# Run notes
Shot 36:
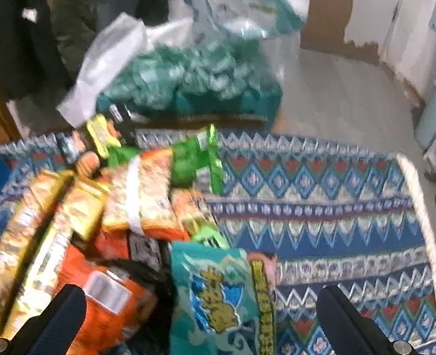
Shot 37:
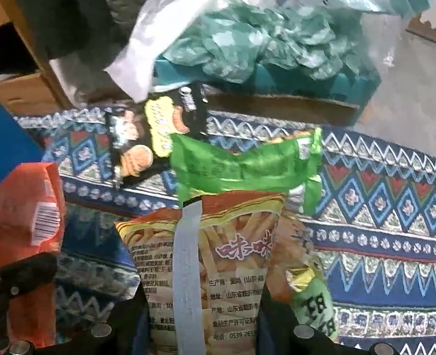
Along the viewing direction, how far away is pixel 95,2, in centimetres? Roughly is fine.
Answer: 40 cm.
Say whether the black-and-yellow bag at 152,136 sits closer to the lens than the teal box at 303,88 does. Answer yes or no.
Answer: Yes.
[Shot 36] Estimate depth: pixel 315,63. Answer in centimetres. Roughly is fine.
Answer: 137 cm.
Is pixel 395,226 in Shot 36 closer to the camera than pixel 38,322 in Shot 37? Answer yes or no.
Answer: No.
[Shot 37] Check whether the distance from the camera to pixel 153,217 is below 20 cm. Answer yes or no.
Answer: Yes.
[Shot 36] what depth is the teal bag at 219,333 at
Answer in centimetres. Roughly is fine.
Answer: 19 cm.
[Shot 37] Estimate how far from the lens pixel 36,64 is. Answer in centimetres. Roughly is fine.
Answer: 66 cm.
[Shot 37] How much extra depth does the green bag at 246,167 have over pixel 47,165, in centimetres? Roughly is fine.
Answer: 7 cm.
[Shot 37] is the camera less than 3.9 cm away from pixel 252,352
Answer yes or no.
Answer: No.
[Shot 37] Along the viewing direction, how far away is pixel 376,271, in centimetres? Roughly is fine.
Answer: 22 cm.
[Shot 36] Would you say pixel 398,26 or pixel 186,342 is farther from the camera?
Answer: Pixel 398,26.
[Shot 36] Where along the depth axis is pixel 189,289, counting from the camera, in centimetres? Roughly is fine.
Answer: 20 cm.
